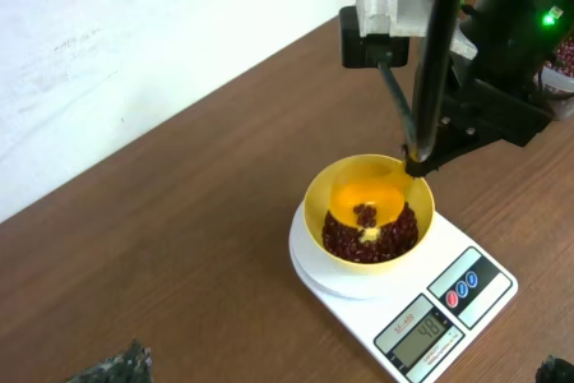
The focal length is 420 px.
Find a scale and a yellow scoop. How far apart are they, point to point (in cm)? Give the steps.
Scale: pixel (417, 310), depth ≈ 39.0 cm
Yellow scoop: pixel (371, 183), depth ≈ 36.7 cm
Offset across the image ≈ 12.5 cm
Depth offset = 39.0 - 36.7 = 2.3 cm
Total distance = √(offset across the image² + depth offset²) = √(12.5² + 2.3²) = 12.7 cm
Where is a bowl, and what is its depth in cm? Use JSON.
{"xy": [318, 193], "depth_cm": 40.0}
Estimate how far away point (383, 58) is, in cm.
24.4
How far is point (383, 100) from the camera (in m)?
0.566
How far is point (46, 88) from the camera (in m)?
0.449
